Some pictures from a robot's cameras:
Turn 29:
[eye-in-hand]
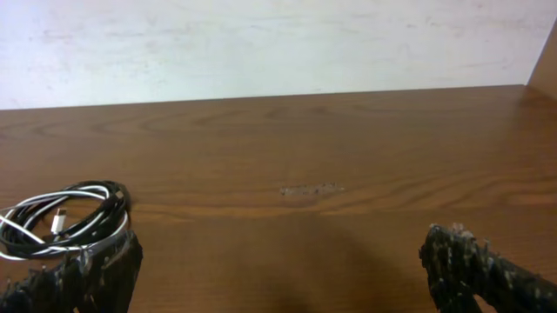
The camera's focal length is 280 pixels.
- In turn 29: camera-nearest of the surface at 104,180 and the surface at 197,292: the surface at 197,292
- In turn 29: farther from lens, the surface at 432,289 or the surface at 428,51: the surface at 428,51
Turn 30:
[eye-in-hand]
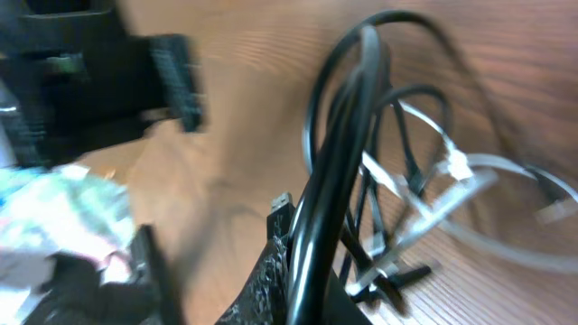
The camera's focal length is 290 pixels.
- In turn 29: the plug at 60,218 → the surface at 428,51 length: 67.7 centimetres
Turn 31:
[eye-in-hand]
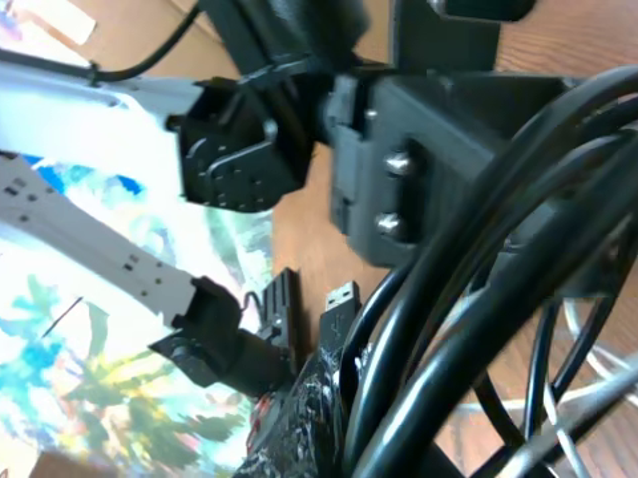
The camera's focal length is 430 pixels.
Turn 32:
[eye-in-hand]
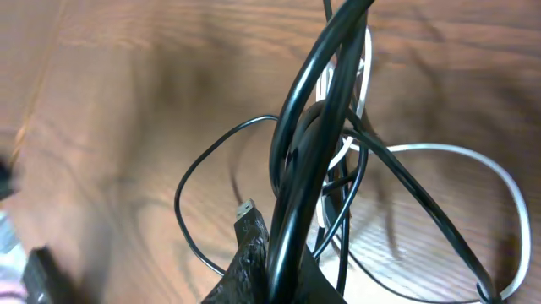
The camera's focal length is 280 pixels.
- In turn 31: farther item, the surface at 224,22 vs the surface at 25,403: the surface at 25,403
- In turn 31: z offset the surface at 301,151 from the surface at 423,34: 7.4 centimetres
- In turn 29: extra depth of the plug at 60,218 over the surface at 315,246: 4.4 centimetres
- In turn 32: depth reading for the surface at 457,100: 17.2 centimetres
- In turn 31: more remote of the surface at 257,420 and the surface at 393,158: the surface at 257,420
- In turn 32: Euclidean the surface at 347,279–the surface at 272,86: 17.3 centimetres
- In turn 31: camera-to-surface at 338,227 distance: 17.4 centimetres
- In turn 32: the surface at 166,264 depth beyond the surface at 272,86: 4.0 centimetres
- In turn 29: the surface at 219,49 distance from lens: 55.6 centimetres
